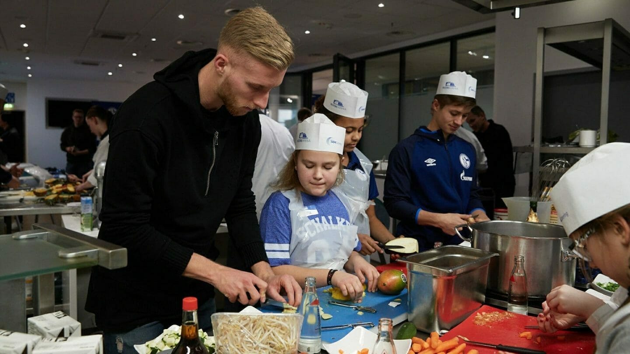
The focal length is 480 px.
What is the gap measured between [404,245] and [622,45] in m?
2.39

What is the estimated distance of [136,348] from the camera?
1190 mm

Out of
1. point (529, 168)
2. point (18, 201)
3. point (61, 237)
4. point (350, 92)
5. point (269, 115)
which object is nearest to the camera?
point (61, 237)

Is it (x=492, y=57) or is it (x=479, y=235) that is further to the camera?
(x=492, y=57)

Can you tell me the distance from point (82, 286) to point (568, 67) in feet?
18.5

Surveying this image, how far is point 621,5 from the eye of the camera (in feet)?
17.2

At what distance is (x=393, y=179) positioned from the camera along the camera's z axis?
262cm

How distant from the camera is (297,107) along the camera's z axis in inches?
489

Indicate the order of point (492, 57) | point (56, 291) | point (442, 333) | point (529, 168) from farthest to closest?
point (492, 57) → point (529, 168) → point (56, 291) → point (442, 333)

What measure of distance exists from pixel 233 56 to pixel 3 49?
411 inches

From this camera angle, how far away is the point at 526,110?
627 cm

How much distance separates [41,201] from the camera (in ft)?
13.9

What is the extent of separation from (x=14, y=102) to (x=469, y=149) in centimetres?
1543

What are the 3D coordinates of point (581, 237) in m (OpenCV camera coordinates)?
(0.52, 0.12, 0.95)

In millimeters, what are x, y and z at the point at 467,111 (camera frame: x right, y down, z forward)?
(822, -356, 2619)

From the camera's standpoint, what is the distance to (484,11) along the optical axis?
2.13m

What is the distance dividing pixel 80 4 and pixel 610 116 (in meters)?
6.66

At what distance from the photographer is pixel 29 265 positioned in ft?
2.55

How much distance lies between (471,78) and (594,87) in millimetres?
3886

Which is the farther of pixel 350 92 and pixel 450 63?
pixel 450 63

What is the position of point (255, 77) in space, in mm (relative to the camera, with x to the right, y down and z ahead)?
(-171, -287, 1391)

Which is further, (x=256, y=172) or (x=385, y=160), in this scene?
(x=385, y=160)

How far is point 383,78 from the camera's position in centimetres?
952
